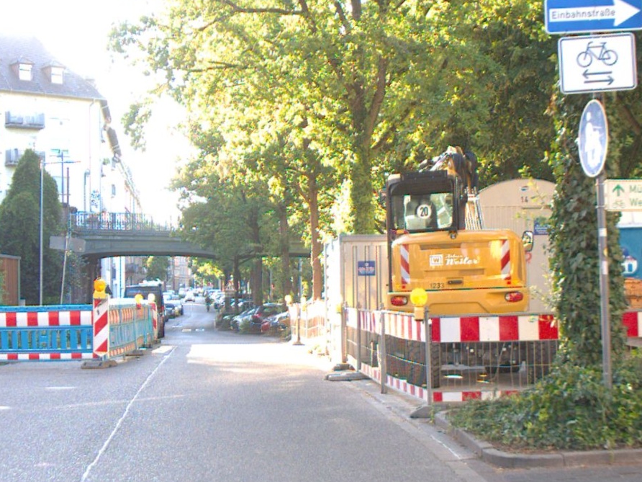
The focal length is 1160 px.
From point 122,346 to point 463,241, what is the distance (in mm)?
9427

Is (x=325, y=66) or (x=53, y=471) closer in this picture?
(x=53, y=471)

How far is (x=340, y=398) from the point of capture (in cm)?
1400

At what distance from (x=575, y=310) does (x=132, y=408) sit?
17.5ft

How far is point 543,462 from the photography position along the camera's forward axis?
897 centimetres

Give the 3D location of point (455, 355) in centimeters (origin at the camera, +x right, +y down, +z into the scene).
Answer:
(178, 145, 1559)

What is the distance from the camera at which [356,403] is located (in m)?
13.4

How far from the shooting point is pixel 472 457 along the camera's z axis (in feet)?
30.6

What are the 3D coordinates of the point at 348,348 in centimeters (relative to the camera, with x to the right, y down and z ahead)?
(47, 176, 2000)

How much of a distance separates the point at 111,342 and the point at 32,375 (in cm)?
222

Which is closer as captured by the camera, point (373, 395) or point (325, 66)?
point (373, 395)

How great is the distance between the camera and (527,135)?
3098 centimetres

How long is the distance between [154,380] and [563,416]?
8.88 metres

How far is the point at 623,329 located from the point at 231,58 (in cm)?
1494

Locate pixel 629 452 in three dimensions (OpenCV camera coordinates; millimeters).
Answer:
(2346, 1541, 9028)

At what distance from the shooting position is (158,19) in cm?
2597

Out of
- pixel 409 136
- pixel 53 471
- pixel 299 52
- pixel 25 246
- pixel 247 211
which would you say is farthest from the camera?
pixel 247 211

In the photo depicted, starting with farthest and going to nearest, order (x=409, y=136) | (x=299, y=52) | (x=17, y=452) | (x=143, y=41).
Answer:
(x=409, y=136) → (x=143, y=41) → (x=299, y=52) → (x=17, y=452)

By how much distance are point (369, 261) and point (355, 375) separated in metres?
4.17

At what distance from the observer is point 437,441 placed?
1012 centimetres

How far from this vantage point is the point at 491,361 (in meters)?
15.6

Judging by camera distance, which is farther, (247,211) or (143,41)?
(247,211)

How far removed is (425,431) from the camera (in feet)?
35.5
